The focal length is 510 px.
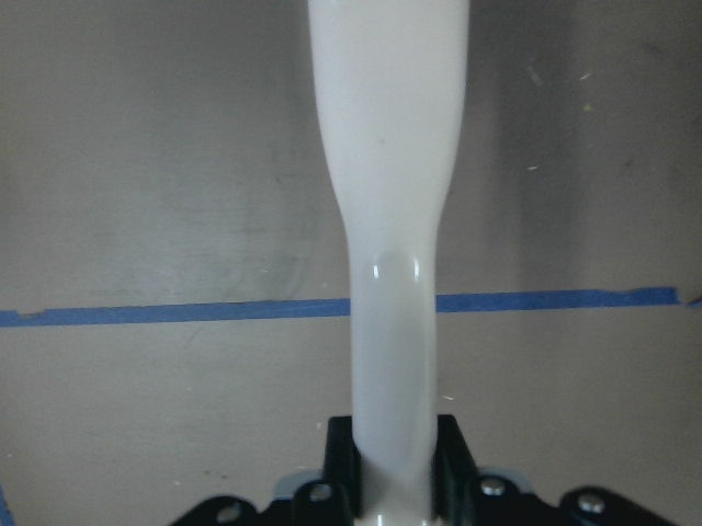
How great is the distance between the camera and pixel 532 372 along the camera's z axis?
268 millimetres

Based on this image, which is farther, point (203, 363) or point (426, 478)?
point (203, 363)

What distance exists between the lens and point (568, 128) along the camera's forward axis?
224 millimetres

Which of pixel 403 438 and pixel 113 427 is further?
pixel 113 427

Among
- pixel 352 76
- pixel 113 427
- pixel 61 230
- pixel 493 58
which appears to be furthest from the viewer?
pixel 113 427

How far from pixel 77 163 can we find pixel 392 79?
0.620 feet

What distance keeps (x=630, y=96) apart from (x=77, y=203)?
10.25 inches

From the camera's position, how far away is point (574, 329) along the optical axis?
258 millimetres

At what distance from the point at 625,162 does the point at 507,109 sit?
0.194ft

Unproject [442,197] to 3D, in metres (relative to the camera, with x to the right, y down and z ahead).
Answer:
(0.023, -0.017, 0.132)

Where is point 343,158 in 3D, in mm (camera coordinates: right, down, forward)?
(-2, -26, 126)

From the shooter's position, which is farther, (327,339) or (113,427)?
(113,427)

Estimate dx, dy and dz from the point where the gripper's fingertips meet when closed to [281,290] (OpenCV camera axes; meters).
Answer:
(-0.049, -0.044, 0.100)

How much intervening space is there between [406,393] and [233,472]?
217 mm

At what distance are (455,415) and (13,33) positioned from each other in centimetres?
28.4

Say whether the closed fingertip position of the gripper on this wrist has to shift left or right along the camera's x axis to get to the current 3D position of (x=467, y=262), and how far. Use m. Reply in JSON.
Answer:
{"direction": "right", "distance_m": 0.044}

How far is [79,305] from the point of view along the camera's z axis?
0.271 meters

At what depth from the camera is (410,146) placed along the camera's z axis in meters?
0.122

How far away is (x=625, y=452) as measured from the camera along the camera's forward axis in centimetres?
28.2

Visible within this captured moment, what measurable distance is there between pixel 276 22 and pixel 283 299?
0.130m

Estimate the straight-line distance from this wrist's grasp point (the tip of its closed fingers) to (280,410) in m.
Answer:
0.139

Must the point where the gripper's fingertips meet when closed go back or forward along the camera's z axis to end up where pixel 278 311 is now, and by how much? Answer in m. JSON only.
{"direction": "forward", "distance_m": 0.105}

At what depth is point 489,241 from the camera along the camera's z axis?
244 mm

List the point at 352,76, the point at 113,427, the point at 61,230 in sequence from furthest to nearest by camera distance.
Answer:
the point at 113,427, the point at 61,230, the point at 352,76

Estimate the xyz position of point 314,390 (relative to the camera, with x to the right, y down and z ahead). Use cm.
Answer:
(-2.1, 6.9, 28.1)

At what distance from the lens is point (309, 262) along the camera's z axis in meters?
0.254

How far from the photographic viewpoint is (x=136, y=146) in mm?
239
